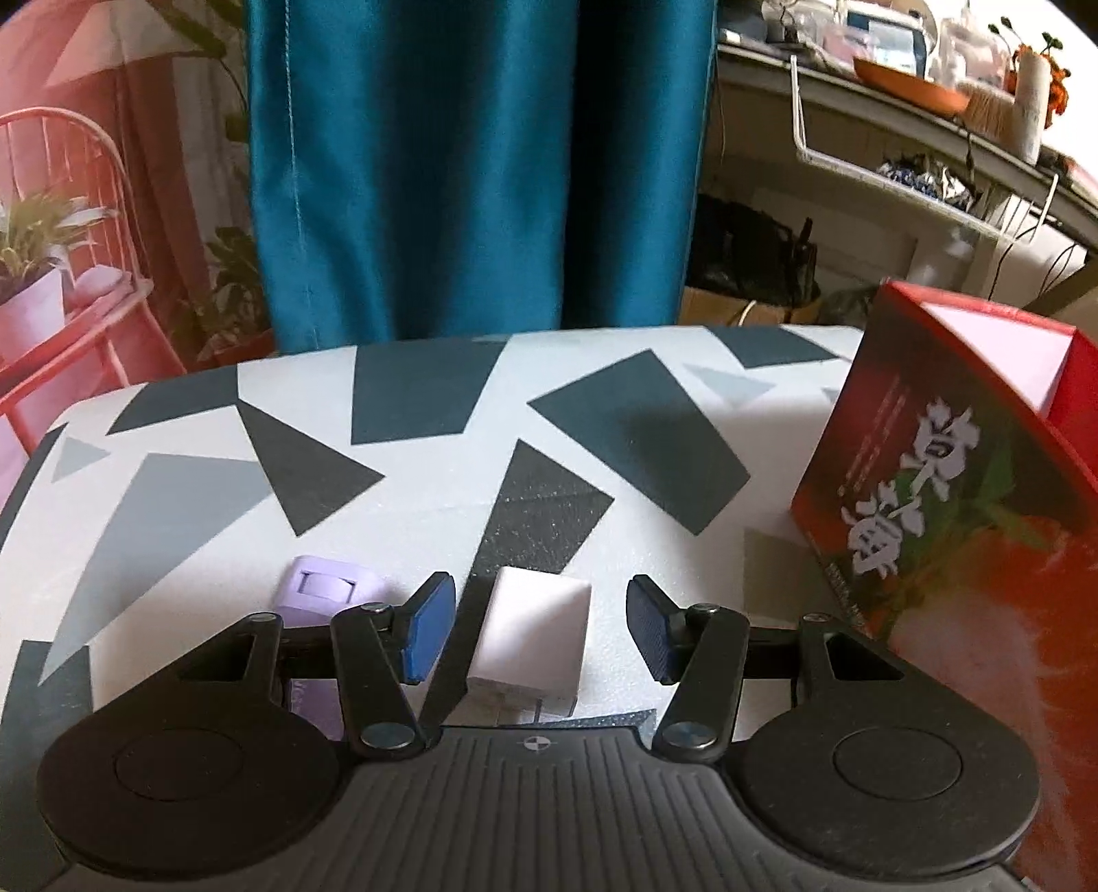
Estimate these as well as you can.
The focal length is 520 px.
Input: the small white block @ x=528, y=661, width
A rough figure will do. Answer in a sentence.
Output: The real width of the small white block @ x=528, y=661 is roughly 3 cm.
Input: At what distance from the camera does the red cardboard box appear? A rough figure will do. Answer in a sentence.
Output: The red cardboard box is at a depth of 14 cm.
